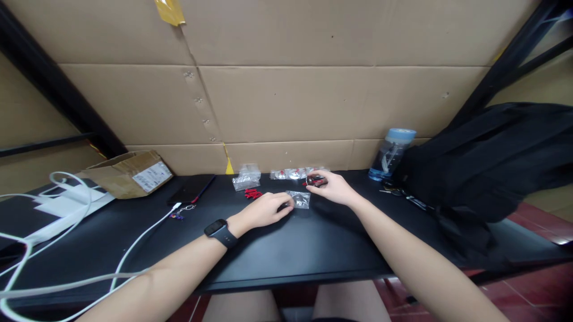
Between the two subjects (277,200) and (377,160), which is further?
(377,160)

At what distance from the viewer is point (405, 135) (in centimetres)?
42.2

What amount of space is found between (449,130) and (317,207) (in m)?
0.529

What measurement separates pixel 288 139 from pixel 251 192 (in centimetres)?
26.9

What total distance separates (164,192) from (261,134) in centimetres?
42.4

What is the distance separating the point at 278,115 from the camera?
44.6 cm

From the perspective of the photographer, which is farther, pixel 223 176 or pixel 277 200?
pixel 223 176

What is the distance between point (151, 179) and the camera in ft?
1.480

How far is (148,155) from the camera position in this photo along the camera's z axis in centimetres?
45.8

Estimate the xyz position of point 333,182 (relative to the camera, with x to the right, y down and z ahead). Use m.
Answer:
(0.098, 0.075, 0.339)

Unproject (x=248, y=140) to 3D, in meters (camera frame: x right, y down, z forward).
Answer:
(-0.156, -0.085, 0.493)

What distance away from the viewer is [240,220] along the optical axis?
29.0 cm

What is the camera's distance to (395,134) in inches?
16.85

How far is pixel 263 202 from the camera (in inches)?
12.82

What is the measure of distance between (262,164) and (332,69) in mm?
453

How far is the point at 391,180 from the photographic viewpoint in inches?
19.81

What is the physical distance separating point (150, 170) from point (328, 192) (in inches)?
22.06

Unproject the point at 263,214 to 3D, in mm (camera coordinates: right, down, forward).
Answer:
(-65, 161, 309)

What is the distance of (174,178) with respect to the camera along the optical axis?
55.5cm

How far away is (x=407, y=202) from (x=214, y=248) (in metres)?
0.525
